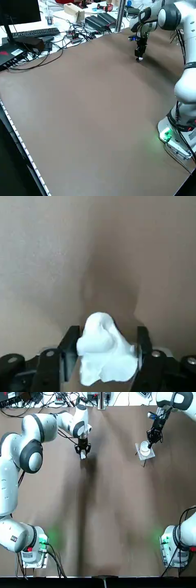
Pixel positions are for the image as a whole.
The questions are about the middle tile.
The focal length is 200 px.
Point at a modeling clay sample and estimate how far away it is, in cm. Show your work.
Pixel: (105, 351)
Edge pixels: (103, 312), (110, 381)
Span in the image = √((110 − 103)² + (381 − 312)²) = 69 px
Physical span ≈ 4.8 cm
Depth = focal length × physical span / span in the image = 200 × 4.8 / 69 = 13.9 cm
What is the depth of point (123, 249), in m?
0.135
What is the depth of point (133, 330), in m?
0.156
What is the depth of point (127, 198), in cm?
12.4
